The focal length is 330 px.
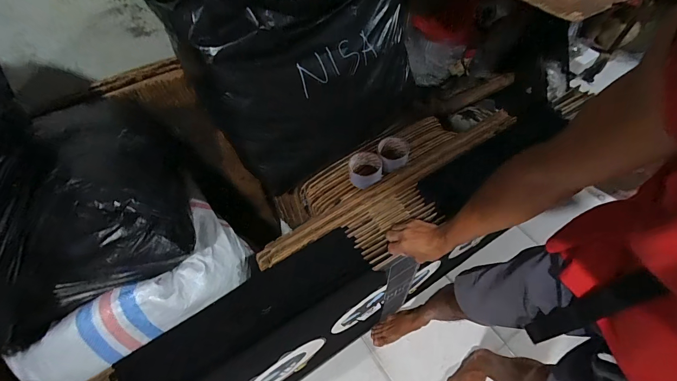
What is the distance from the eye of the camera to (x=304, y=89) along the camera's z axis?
0.636 metres

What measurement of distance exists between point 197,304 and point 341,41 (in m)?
0.595

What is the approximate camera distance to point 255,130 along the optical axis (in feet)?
2.186

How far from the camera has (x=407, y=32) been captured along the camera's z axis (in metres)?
1.195

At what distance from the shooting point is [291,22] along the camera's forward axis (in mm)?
596

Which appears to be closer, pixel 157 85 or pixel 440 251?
pixel 440 251

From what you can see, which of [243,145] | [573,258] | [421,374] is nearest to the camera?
[573,258]

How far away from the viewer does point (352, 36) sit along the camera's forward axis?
0.658m

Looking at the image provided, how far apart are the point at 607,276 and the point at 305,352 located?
2.216 feet

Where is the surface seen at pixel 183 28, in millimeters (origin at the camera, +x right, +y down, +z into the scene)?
(-255, -266, 535)

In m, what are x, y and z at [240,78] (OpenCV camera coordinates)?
(-0.179, -0.205, 0.593)

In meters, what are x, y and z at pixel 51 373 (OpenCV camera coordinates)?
(-0.512, 0.326, 0.580)

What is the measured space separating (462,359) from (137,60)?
142.2cm

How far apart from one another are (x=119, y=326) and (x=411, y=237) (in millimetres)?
561

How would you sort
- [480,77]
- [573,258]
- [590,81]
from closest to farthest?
[573,258], [480,77], [590,81]

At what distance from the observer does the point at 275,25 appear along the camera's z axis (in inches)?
23.23

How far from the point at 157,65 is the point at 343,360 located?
3.388ft

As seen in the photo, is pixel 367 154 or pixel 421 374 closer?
pixel 367 154

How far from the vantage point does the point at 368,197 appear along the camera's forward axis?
0.758 meters

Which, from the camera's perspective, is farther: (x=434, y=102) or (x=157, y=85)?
(x=434, y=102)

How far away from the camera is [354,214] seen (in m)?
0.742

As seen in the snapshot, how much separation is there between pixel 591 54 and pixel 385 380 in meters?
1.772

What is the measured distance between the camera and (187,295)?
62.3cm
